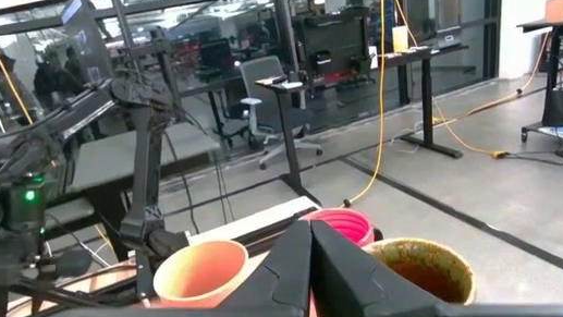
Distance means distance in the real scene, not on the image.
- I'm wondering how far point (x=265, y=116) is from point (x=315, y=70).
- 1.09 metres
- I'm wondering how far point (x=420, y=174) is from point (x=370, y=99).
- 1.77 metres
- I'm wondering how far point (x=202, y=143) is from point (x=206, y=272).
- 0.93 metres
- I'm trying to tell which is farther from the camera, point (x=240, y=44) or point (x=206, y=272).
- point (x=240, y=44)
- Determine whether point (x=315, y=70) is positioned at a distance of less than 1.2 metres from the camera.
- nope
